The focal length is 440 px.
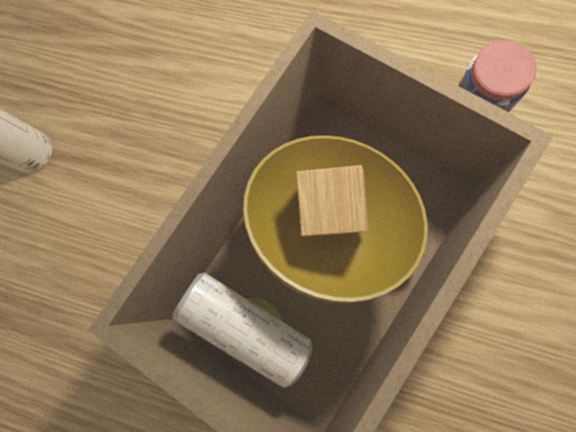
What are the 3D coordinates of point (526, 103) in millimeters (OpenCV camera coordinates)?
(312, -146, 577)

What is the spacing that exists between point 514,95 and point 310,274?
0.286m

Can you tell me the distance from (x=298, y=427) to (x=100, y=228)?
1.207 ft

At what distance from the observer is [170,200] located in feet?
1.993

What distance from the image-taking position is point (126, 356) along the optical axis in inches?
15.86

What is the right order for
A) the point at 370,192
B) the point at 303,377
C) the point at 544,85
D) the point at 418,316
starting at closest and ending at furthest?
the point at 418,316
the point at 370,192
the point at 303,377
the point at 544,85

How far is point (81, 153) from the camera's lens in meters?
0.636

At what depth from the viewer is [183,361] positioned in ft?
1.468

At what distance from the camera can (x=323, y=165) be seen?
0.473 meters

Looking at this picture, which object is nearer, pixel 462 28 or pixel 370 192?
pixel 370 192

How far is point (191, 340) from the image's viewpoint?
1.746 feet

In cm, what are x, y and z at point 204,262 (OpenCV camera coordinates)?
(-10.5, 5.8, 55.6)

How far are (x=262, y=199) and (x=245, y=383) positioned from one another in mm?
219

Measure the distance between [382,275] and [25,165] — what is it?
502mm

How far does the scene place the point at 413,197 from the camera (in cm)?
43.6

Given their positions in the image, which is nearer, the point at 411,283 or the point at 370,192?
the point at 370,192

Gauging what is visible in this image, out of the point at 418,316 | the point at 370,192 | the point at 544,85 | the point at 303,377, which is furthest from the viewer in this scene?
the point at 544,85

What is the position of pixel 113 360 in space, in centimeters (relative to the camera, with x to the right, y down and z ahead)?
(-22.6, 18.7, 57.5)

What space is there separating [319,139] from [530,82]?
0.231 metres

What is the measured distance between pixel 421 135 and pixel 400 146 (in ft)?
0.206

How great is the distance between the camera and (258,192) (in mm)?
435

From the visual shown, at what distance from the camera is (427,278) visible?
1.607 feet
